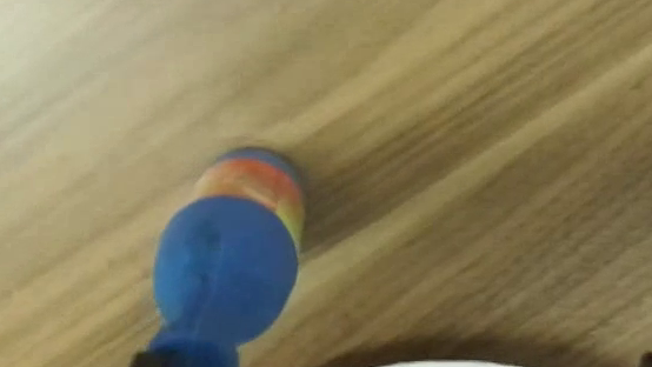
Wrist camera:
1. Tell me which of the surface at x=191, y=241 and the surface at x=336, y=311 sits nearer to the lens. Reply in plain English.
It looks like the surface at x=191, y=241 is nearer.
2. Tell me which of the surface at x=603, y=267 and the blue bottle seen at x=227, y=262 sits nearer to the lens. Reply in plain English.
It looks like the blue bottle seen at x=227, y=262 is nearer.
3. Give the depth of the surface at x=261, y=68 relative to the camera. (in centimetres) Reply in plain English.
About 24.6cm.
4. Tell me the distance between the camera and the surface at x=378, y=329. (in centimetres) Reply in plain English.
Roughly 26.8cm from the viewpoint.
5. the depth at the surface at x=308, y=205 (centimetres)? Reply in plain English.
I'd say 25.7cm.
